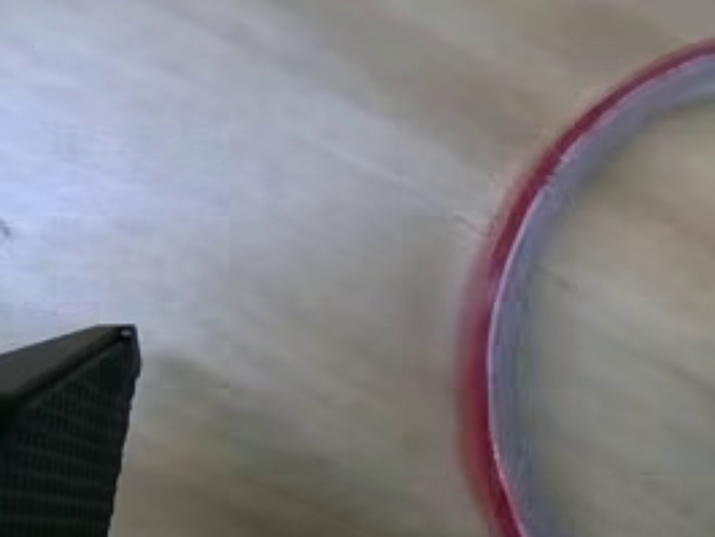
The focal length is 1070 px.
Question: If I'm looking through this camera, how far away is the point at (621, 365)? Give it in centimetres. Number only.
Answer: 13.2

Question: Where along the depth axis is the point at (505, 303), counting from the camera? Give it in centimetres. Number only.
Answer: 13.1

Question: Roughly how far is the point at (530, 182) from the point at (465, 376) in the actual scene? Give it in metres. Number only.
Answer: 0.025

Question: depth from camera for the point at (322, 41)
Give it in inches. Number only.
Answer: 5.2

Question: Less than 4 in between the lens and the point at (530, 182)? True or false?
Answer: false

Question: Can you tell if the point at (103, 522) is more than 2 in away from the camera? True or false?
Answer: true

